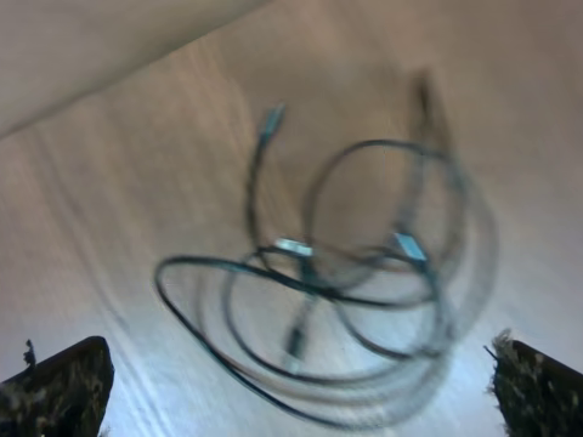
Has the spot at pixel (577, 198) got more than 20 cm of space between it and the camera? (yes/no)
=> yes
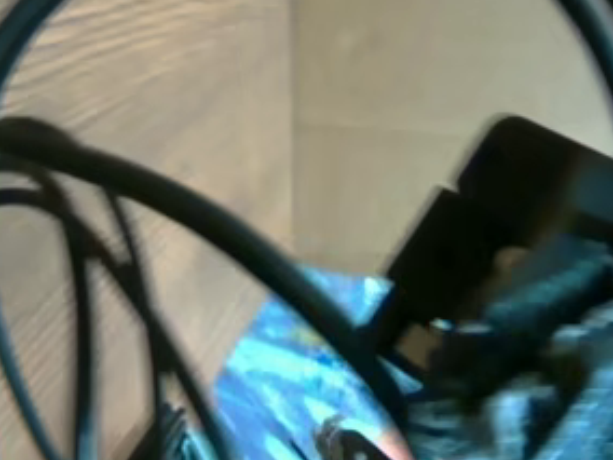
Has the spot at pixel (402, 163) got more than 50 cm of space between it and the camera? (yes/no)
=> yes
